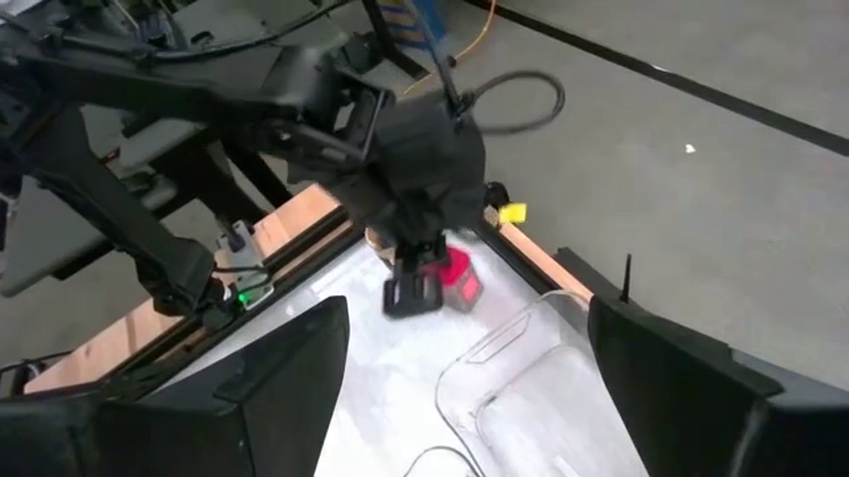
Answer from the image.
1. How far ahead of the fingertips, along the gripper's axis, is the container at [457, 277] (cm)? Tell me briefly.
Approximately 35.6 centimeters.
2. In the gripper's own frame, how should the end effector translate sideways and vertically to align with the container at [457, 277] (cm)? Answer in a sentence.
You'd move 2.1 centimeters right and 16.1 centimeters down.
